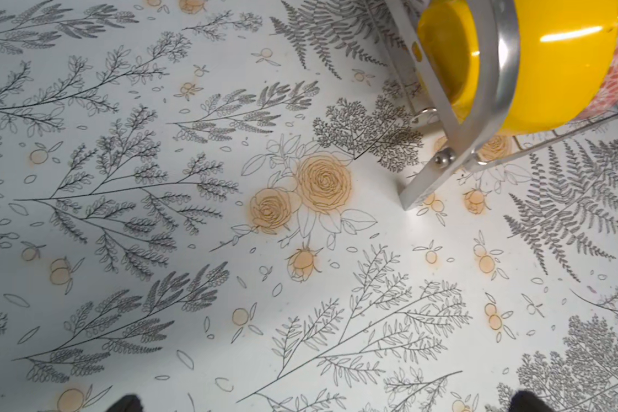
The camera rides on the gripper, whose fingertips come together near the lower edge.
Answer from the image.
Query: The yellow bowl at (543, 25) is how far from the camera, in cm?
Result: 17.2 centimeters
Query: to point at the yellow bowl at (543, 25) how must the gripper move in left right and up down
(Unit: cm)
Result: right: 10.2 centimeters and up: 7.7 centimeters
